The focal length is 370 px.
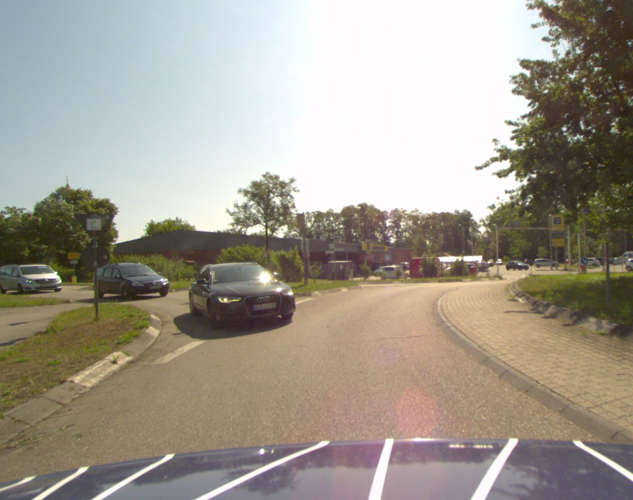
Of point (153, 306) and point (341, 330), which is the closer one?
point (341, 330)

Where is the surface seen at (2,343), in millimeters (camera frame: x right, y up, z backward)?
(-6745, -2103, -9727)

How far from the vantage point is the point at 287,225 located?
18.9 metres

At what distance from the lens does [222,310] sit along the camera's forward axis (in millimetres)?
8318

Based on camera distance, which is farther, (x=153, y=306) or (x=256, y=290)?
(x=153, y=306)

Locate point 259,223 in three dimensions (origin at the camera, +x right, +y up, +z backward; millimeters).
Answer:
(-2342, 1177, -17493)

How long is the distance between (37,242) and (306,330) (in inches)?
2042

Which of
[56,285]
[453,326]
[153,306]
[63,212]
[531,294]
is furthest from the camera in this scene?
[63,212]

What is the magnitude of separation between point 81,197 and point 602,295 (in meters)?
56.1

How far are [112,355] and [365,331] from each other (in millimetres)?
4516

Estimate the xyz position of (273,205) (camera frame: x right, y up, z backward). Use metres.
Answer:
(-1.97, 2.26, -19.56)

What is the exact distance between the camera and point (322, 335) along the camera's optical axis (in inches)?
301

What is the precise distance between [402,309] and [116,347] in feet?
21.7

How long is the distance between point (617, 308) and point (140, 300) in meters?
18.6

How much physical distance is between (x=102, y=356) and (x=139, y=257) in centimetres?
4611

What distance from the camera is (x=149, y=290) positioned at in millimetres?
17870

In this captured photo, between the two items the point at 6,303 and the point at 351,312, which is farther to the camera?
the point at 6,303

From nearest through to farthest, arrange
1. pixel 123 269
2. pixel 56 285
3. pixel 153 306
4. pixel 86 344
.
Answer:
pixel 86 344 < pixel 153 306 < pixel 123 269 < pixel 56 285

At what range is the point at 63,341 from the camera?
30.1 feet

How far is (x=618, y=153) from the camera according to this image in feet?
28.1

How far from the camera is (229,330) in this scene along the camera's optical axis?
30.1 feet

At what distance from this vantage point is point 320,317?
32.2 feet

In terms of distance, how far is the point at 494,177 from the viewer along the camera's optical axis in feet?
38.0
